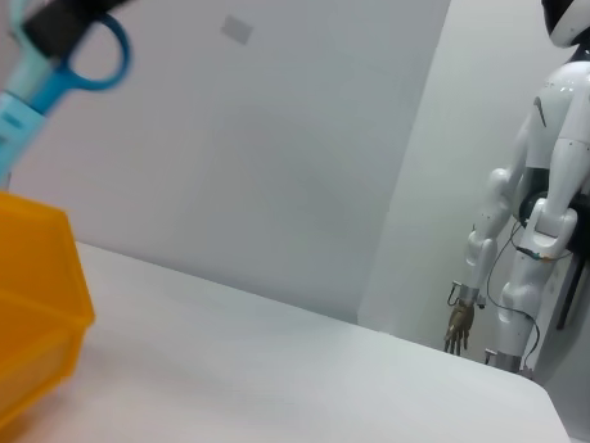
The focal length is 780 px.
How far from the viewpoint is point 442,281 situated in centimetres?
244.7

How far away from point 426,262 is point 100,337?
191.7 centimetres

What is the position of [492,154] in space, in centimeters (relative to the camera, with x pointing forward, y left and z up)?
(235.1, -59.5, 20.2)

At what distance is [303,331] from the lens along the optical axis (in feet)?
2.468

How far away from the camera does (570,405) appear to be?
79.57 inches

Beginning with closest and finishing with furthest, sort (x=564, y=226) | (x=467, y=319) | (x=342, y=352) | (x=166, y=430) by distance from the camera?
(x=166, y=430) < (x=342, y=352) < (x=564, y=226) < (x=467, y=319)

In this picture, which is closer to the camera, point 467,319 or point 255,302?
point 255,302

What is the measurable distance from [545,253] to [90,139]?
4.117 feet

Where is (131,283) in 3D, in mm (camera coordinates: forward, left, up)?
(758, 157, -59)

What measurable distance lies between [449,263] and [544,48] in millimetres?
703

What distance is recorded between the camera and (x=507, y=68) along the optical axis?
7.565 ft

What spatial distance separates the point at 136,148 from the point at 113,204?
0.218 feet

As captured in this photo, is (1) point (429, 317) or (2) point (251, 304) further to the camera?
(1) point (429, 317)

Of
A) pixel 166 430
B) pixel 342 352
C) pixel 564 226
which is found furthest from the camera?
pixel 564 226

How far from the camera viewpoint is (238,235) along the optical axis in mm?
834

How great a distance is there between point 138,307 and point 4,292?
225 millimetres

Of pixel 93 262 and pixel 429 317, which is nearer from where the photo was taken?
pixel 93 262

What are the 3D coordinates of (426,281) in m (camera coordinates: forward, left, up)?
(2.460, -0.411, -0.189)

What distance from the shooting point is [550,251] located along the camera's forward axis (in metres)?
1.794

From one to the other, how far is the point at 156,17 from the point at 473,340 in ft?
5.971

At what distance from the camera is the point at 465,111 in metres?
2.353

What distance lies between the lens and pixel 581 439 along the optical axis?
2024 millimetres

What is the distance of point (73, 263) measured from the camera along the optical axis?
1.575ft
